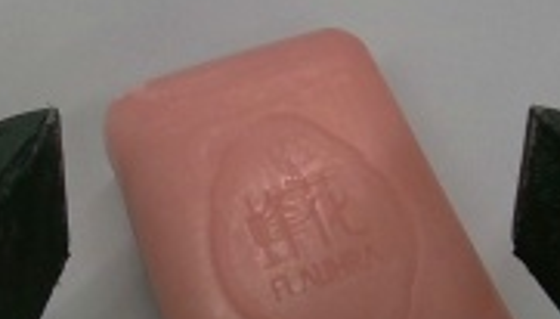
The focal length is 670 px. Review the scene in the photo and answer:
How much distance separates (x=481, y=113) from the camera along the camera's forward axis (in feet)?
0.51

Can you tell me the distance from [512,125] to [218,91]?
7.1 cm

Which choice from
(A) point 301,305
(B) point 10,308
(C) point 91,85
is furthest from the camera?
(C) point 91,85

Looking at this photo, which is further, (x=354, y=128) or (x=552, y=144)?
(x=354, y=128)

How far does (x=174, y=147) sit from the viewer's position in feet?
0.38

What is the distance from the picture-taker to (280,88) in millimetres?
121

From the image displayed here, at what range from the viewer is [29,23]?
154 mm

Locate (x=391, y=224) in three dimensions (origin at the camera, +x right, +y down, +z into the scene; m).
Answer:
(0.018, 0.010, 0.113)

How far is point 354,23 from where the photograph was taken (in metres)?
0.16

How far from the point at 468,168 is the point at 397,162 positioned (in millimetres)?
38

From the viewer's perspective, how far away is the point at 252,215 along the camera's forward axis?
0.364 ft

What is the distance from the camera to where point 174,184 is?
0.370ft

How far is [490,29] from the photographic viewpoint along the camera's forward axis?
0.16 meters

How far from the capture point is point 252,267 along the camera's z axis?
0.11 meters

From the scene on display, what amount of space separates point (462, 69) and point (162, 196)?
0.08 metres

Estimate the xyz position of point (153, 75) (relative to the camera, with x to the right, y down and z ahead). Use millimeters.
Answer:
(-29, -19, 152)

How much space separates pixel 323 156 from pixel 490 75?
0.06 m

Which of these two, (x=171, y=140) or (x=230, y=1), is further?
(x=230, y=1)

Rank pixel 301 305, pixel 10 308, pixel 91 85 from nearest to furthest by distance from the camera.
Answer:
pixel 10 308 < pixel 301 305 < pixel 91 85

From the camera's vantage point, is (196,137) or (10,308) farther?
(196,137)

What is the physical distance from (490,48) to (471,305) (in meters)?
0.07

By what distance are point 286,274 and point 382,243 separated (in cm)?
1.6

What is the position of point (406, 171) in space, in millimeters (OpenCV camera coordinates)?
(21, 2, 117)
